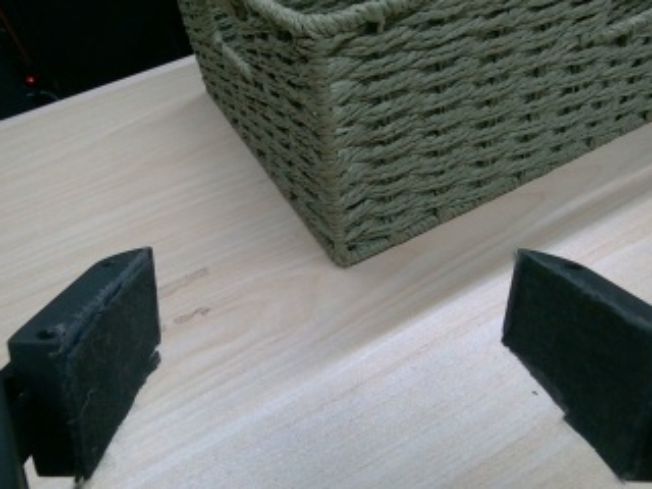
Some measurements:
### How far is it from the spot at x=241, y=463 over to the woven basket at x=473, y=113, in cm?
18.3 centimetres

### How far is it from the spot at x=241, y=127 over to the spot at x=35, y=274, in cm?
16.6 centimetres

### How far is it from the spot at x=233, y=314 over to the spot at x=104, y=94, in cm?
32.3 centimetres

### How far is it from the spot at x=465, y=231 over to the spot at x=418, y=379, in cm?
9.1 centimetres

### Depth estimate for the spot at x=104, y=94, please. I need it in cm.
42.1 centimetres

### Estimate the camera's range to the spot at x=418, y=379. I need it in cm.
18.6 centimetres

